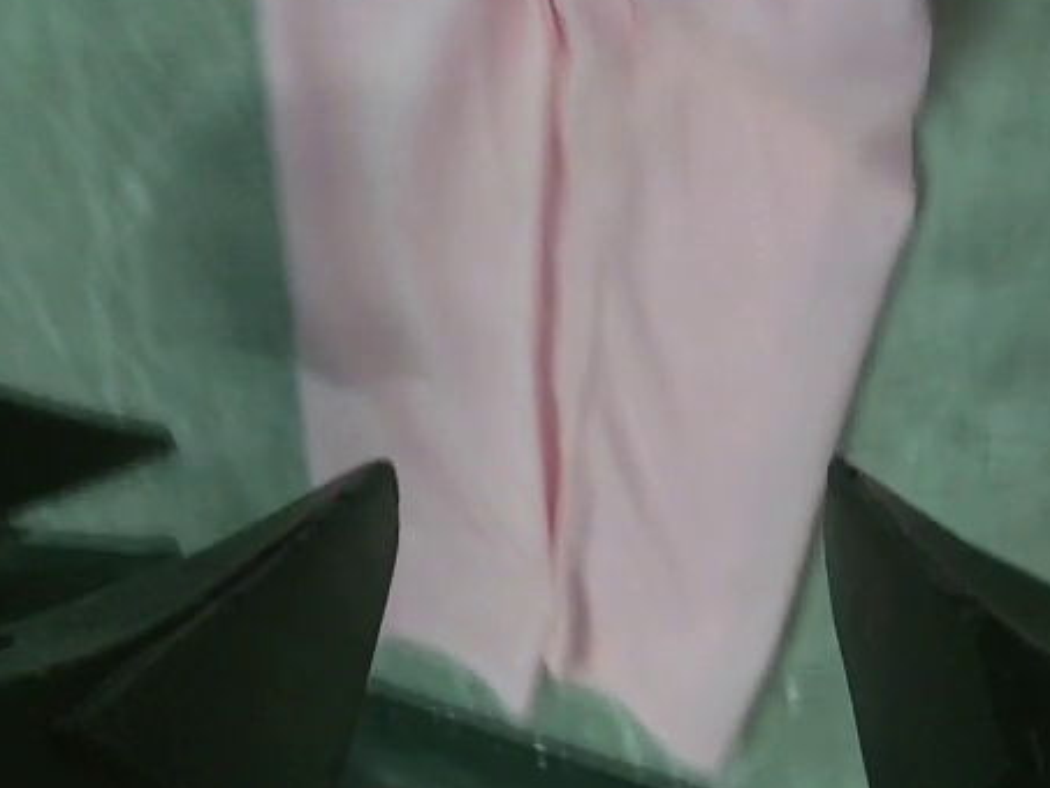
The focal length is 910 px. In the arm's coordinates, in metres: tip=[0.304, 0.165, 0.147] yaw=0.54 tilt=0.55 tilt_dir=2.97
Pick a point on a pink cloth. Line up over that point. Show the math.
Pink cloth: pixel (599, 61)
Where the gripper would land: (834, 206)
Error right in the image ≈ -0.074 m
Error up in the image ≈ 0.035 m
Image right, in the arm's axes = (cos(yaw), sin(yaw)) = (cos(0.54), sin(0.54)) = (0.858, 0.514)
Image up, in the arm's axes = (-sin(yaw), cos(yaw)) = (-0.514, 0.858)
Move = error right × image right + error up × image up = -0.074 × (0.858, 0.514) + 0.035 × (-0.514, 0.858) = (-0.081, -0.008) m
Target = tip + move = (0.304, 0.165) + (-0.081, -0.008) = (0.223, 0.157) m
Length of the move = √((-0.081)² + (-0.008)²) = 0.081 m
Lined up before moving (within 0.02 m)? 0.081 ≥ 0.02, so no
